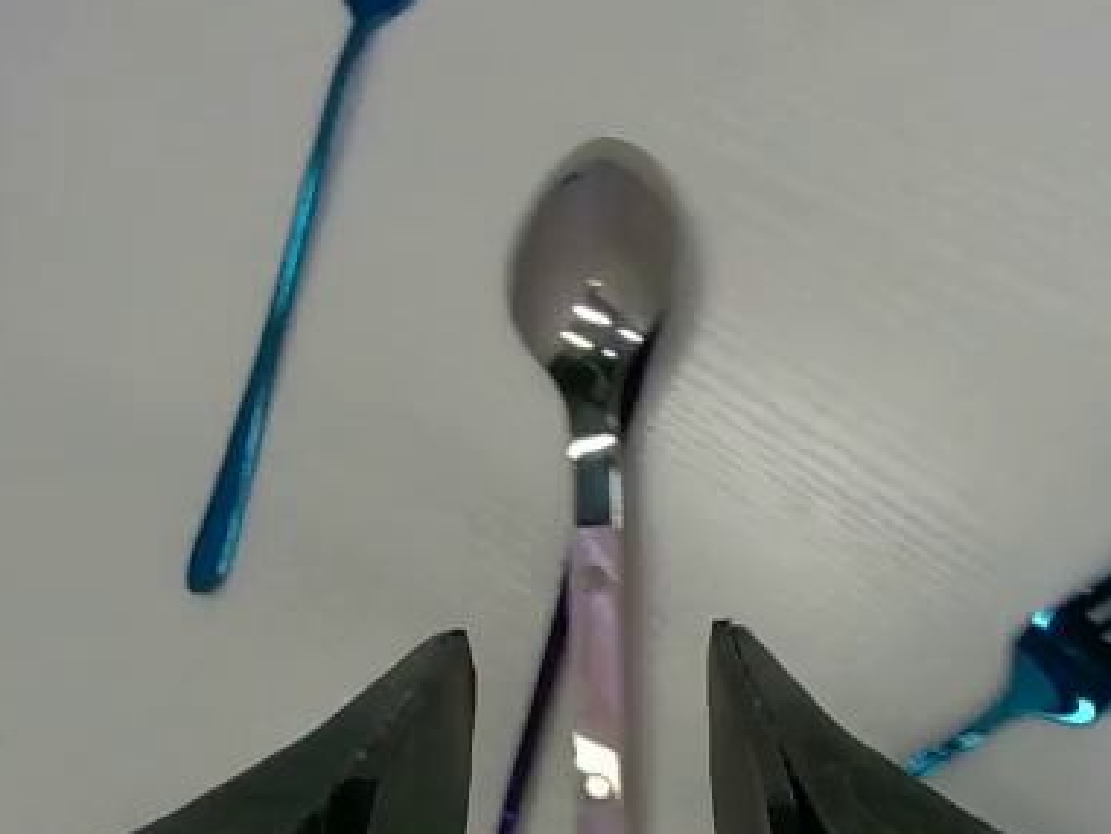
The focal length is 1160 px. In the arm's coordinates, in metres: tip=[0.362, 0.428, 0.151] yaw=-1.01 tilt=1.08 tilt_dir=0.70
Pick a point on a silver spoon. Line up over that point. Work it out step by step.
Silver spoon: pixel (596, 260)
Going straight down, the gripper lands at: (738, 681)
Error right in the picture ≈ -0.028 m
Error up in the picture ≈ 0.097 m
Picture right, in the arm's axes = (cos(yaw), sin(yaw)) = (cos(-1.01), sin(-1.01)) = (0.532, -0.847)
Picture up, in the arm's axes = (-sin(yaw), cos(yaw)) = (0.847, 0.532)
Move = error right * picture right + error up * picture up = -0.028 * (0.532, -0.847) + 0.097 * (0.847, 0.532) = (0.067, 0.075) m
New position = tip + move = (0.362, 0.428) + (0.067, 0.075) = (0.429, 0.503) m
Distance to move = sqrt(0.067^2 + 0.075^2) = 0.101 m
Already lined up (within 0.02 m)? 0.101 >= 0.02, so no
